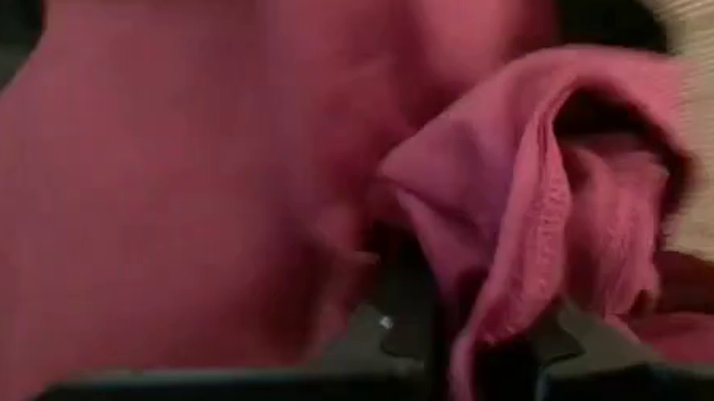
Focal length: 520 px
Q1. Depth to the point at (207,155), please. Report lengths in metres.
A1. About 0.115 m.

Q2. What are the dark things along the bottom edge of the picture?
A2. The gripper's jaws

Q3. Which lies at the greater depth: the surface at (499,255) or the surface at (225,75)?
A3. The surface at (225,75).

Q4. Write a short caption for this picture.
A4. Gripper at a bunched pink cloth

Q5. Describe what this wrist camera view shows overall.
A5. Pinkish-red fabric fills most of the view, with a folded, seamed part bunched up on the right. Dark gripper jaws reach in from the bottom edge, close to the cloth. The left side is blurry, and a pale surface shows at the upper right.

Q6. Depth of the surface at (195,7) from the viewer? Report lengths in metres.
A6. About 0.121 m.

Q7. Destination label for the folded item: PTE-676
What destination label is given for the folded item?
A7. The destination label for the folded item is PTE-676.

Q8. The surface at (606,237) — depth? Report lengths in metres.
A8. About 0.097 m.

